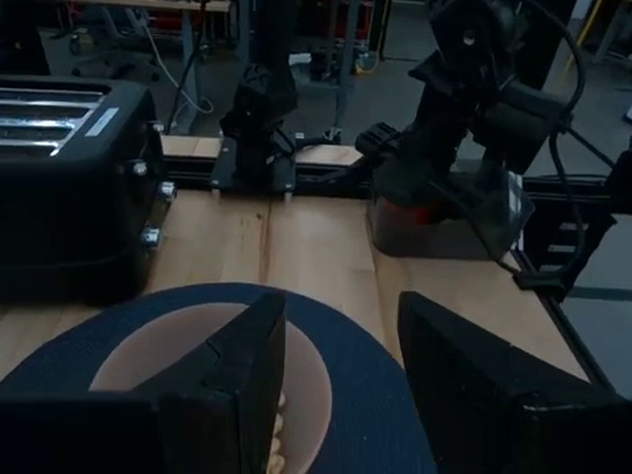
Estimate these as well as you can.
In an image editor, if I drag the black toaster horizontally until it overlaps the gripper, which direction, right or left, do I drag?
=> right
Suppose a robot must pull the black toaster, not push it, so it ends up further off-centre in the image. Which side of the black toaster should the gripper hold, right or left?
=> left
Does the part of the bowl at [174, 333] lie within pixel columns 0 to width / 2?
=> yes
Splitting the image down the middle, would the left piece hold more or less of the bowl at [174, 333] than the right piece?
=> more
